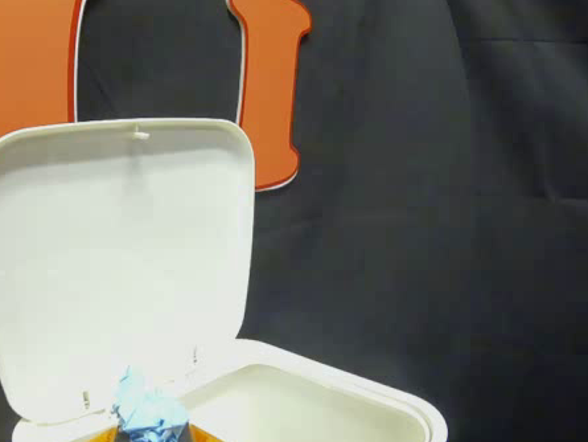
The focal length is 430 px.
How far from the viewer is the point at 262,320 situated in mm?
538

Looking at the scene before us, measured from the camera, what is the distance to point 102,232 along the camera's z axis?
210mm

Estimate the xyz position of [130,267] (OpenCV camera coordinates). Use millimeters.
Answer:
(-94, 31, 229)

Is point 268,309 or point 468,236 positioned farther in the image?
point 468,236

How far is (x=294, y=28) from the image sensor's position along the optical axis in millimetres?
530

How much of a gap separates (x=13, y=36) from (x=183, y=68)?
0.180 m

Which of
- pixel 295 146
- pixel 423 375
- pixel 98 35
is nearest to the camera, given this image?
pixel 98 35

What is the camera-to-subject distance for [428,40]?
29.10 inches

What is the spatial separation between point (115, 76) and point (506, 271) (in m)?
0.773

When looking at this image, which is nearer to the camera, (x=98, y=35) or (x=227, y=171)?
(x=227, y=171)

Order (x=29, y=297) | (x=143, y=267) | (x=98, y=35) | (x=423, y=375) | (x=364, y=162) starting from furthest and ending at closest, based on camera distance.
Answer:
(x=423, y=375) → (x=364, y=162) → (x=98, y=35) → (x=143, y=267) → (x=29, y=297)

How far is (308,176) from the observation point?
0.565 metres

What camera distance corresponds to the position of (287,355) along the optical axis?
288mm

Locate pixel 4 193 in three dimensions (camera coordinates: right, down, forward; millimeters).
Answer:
(-133, -17, 163)

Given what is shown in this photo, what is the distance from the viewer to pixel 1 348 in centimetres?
17.0

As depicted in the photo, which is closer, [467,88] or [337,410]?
[337,410]

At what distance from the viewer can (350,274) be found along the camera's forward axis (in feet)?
2.112

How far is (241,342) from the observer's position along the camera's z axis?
1.005 ft

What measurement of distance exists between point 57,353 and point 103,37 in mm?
313

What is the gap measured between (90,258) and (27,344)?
65 mm

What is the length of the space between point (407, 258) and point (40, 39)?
65.2cm

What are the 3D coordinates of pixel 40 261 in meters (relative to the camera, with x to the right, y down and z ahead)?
(-0.126, 0.023, 0.184)

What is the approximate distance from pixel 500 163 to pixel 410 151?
22.9cm
